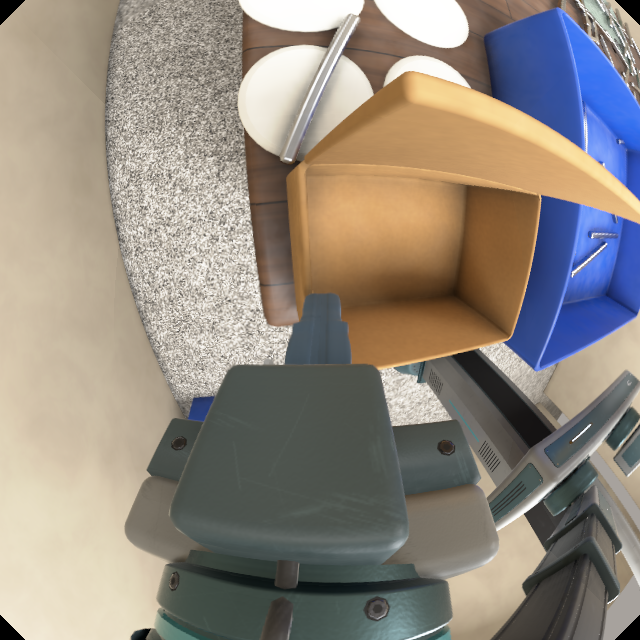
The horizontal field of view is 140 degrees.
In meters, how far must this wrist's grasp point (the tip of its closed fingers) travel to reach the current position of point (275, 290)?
0.134

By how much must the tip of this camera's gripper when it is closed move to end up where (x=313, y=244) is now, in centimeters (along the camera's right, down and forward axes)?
(-0.9, -6.9, 9.8)

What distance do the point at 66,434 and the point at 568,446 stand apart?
44.84 inches

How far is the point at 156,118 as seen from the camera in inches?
24.65

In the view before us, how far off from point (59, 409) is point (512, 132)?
2.814 ft

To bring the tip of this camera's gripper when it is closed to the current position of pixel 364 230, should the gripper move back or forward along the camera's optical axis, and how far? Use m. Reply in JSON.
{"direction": "forward", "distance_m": 0.100}

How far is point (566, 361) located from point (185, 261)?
3.161m

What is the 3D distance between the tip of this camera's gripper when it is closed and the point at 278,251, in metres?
0.128

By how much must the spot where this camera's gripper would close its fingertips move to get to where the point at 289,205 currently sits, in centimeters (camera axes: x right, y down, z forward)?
(-3.0, -9.5, 5.5)

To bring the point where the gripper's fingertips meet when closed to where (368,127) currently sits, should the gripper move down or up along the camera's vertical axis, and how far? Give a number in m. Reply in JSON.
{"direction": "up", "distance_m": 0.032}

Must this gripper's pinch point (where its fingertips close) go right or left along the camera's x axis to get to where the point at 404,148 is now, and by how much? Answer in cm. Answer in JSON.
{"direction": "right", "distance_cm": 2.6}

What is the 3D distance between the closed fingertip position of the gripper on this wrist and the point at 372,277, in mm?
147

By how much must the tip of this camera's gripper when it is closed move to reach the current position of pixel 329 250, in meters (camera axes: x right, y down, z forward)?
(0.008, -0.065, 0.104)

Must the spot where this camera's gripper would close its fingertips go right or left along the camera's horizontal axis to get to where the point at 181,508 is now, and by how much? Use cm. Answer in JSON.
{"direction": "left", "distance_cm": 1.9}

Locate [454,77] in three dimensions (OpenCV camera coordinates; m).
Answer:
(0.160, -0.288, 0.186)

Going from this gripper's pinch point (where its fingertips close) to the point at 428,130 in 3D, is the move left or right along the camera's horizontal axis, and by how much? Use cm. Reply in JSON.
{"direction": "right", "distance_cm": 2.2}

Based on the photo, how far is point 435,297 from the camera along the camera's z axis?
0.323 meters

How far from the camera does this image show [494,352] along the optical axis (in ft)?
4.972

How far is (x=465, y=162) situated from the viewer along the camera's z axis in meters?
0.082

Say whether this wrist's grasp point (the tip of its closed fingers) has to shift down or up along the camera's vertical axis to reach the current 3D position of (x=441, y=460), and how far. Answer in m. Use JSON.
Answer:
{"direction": "down", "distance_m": 0.042}
